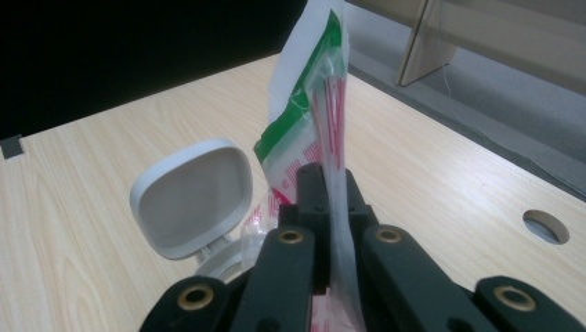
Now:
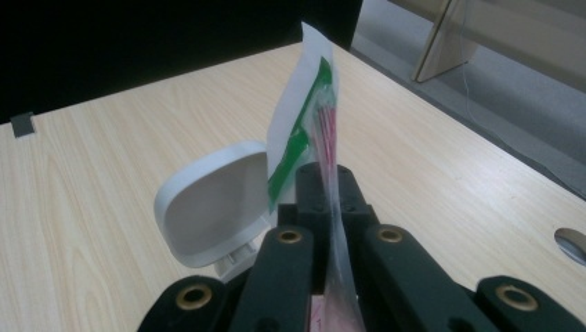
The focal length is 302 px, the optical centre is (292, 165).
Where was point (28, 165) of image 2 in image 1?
[18, 184]
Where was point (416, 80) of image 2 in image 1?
[400, 84]
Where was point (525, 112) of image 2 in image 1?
[507, 108]
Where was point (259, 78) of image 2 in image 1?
[239, 89]
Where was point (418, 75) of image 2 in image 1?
[401, 79]
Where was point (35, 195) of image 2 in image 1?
[25, 212]
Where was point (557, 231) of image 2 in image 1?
[525, 213]
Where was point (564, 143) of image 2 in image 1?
[546, 135]
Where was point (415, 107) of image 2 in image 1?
[389, 107]
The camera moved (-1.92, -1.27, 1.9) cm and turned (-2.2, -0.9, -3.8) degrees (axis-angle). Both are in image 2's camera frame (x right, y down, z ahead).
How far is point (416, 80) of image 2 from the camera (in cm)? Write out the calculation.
In image 1: (400, 84)
Lens distortion: small
Without the rotation = (400, 84) rotated by (2.2, 0.9, 3.8) degrees = (412, 79)
Parallax in x = 412 - 416 = -4 px, too small to triangulate
Estimated depth ≈ 175.4 cm
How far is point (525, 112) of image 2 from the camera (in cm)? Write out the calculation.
In image 1: (507, 108)
Lens distortion: small
Without the rotation = (507, 108) rotated by (2.2, 0.9, 3.8) degrees = (520, 110)
Parallax in x = 520 - 525 = -5 px, too small to triangulate
Estimated depth ≈ 166.2 cm
